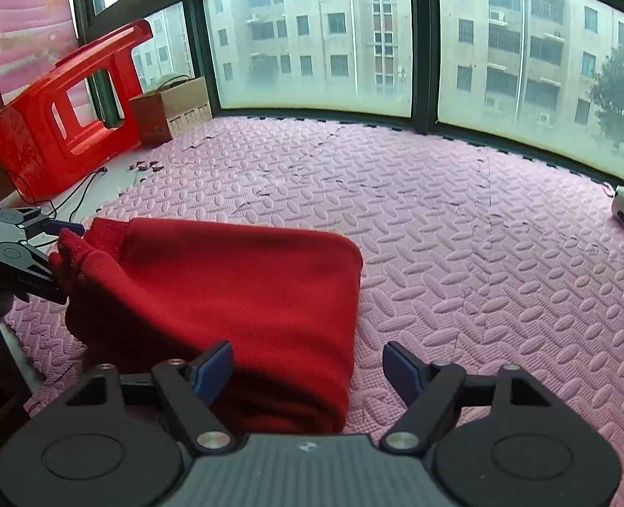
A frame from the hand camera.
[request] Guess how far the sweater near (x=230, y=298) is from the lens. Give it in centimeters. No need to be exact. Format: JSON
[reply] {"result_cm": 20}
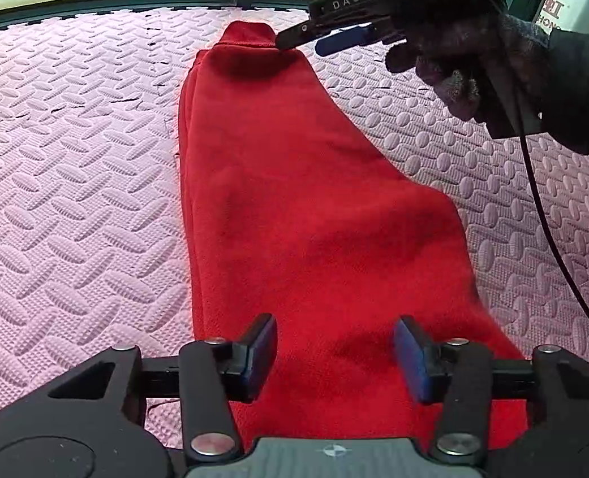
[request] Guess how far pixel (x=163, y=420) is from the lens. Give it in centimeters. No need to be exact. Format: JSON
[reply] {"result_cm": 18}
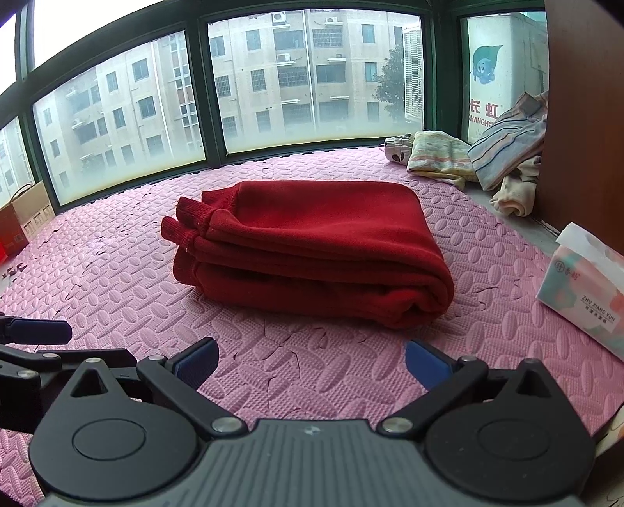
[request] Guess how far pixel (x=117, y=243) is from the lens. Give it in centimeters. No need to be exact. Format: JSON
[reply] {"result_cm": 40}
